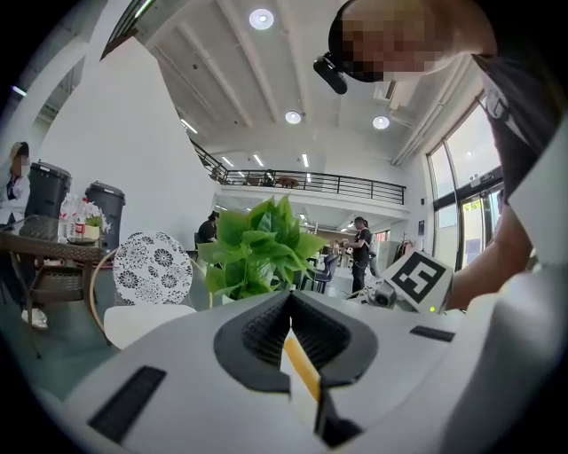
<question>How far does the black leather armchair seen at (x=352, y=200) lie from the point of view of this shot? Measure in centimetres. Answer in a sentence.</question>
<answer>I don't see the black leather armchair anywhere in the frame.</answer>
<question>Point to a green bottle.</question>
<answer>I can't see the green bottle here.</answer>
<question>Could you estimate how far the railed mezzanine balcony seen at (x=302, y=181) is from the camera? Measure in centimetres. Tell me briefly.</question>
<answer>Estimated at 544 cm.</answer>
